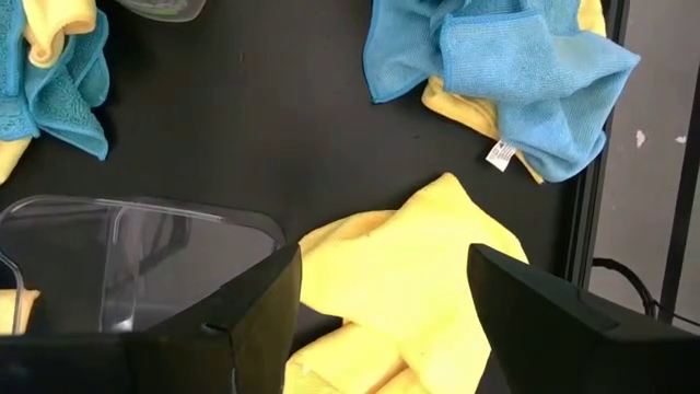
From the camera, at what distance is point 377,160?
327 mm

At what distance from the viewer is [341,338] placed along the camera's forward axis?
321 millimetres

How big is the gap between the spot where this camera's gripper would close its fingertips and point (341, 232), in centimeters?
18.5

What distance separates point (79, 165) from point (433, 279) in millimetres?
315

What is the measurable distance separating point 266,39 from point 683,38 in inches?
63.73

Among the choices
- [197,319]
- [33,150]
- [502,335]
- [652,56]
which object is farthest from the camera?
[652,56]

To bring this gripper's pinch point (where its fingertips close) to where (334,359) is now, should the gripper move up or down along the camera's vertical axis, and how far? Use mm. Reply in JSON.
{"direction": "down", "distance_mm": 125}

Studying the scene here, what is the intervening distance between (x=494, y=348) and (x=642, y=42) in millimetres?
1611

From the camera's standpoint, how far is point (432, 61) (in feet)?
0.950

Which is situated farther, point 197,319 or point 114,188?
point 114,188

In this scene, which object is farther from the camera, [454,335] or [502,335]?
[454,335]

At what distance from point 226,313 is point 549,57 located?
10.82 inches

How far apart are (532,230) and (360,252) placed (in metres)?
0.188

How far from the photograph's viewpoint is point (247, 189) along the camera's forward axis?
12.40 inches

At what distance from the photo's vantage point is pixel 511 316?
0.082 meters

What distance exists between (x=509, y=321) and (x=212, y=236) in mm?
283

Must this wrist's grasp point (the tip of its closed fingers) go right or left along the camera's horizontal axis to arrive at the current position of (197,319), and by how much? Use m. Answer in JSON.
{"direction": "left", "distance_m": 0.037}

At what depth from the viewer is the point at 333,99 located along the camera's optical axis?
31.6 centimetres

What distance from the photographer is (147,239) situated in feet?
1.013

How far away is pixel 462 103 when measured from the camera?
0.312m

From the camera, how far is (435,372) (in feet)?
0.992

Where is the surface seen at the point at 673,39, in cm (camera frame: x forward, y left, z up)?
(123.9, -113.2, 56.6)

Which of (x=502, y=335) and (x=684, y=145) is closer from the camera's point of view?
(x=502, y=335)

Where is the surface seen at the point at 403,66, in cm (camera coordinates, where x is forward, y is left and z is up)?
(29.5, -4.2, 11.2)

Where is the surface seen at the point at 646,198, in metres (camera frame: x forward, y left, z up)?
(1.291, -1.086, 0.007)

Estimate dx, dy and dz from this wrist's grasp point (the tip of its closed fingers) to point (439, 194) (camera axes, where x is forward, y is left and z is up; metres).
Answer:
(0.199, -0.065, 0.024)

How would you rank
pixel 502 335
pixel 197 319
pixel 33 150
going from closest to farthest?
pixel 197 319 < pixel 502 335 < pixel 33 150
